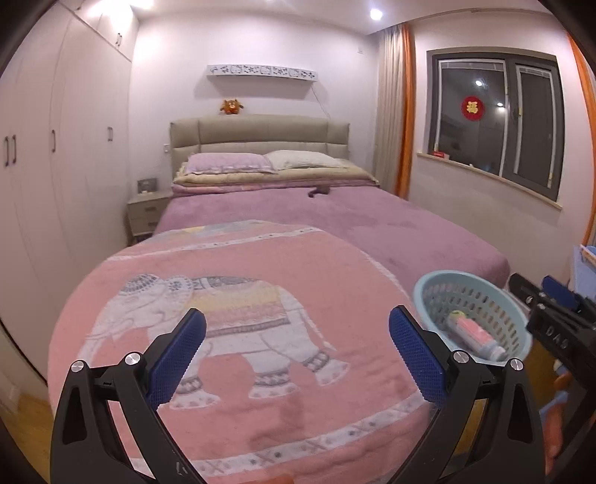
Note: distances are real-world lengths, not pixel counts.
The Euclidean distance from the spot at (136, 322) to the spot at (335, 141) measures 248 cm.
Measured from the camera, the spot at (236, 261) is 38 cm away.
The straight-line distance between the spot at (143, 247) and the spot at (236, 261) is 22 cm.
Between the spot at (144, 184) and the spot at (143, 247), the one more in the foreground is the spot at (143, 247).
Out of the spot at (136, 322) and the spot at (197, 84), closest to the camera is the spot at (136, 322).
